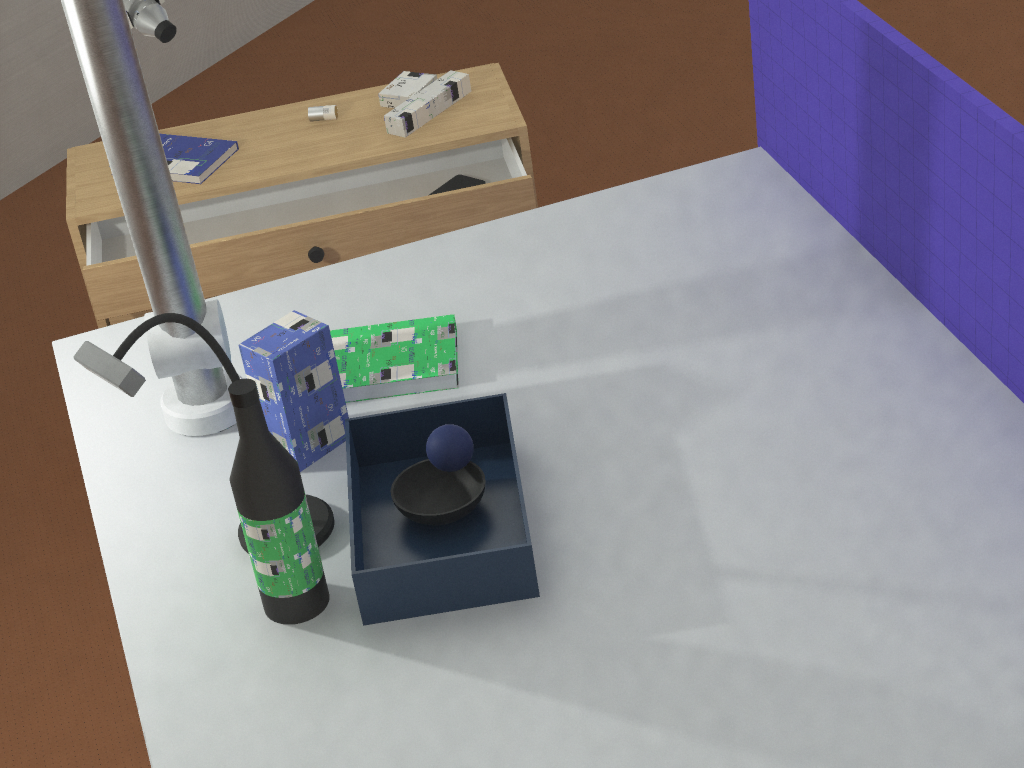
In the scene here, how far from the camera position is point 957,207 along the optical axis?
92.01 inches

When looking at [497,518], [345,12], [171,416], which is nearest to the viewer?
[497,518]

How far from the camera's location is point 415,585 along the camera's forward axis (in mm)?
2108

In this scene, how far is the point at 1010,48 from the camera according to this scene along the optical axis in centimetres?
472.3

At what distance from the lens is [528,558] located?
6.898ft

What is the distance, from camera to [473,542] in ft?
7.299

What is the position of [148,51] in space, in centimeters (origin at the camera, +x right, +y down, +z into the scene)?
(-96.1, -87.9, 505.3)

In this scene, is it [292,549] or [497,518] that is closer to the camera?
[292,549]

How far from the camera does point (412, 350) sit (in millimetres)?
2543

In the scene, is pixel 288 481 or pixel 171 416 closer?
pixel 288 481

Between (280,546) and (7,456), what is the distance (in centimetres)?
188.3

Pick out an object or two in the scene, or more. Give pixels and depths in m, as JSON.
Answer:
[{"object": "box", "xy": [298, 385], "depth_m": 2.337}, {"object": "book", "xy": [397, 358], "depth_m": 2.531}]

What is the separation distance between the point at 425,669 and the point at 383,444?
385 millimetres

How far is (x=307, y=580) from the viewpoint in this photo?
2.126 m

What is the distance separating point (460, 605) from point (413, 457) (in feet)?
0.977

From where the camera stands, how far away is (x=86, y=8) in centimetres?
211.5

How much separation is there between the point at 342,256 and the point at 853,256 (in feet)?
3.184

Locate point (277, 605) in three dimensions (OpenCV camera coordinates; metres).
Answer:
(-0.262, 0.248, 2.138)
